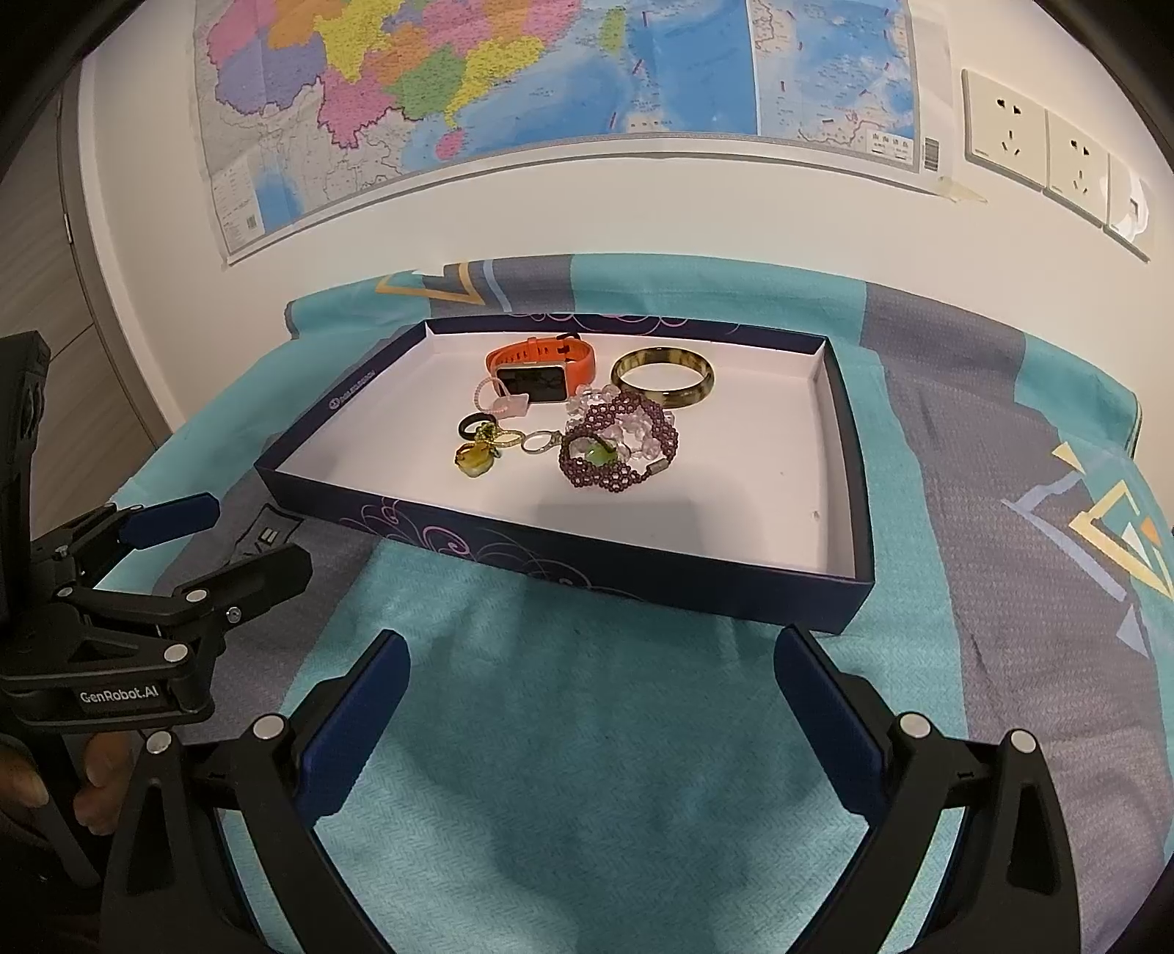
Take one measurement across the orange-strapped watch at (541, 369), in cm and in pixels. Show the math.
Physical span ~ 6.1 cm
Endpoints: (490, 375), (594, 363)
Span in pixels = sqrt((594 - 490)**2 + (375 - 363)**2) = 105 px
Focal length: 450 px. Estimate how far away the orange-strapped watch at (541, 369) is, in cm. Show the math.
Depth = focal length * physical span / span in pixels = 450 * 6.1 / 105 = 26.1 cm
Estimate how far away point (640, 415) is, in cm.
22.0
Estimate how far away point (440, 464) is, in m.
0.23
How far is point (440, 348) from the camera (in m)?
0.33
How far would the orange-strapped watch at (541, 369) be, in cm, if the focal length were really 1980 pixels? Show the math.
Depth = focal length * physical span / span in pixels = 1980 * 6.1 / 105 = 115.0 cm
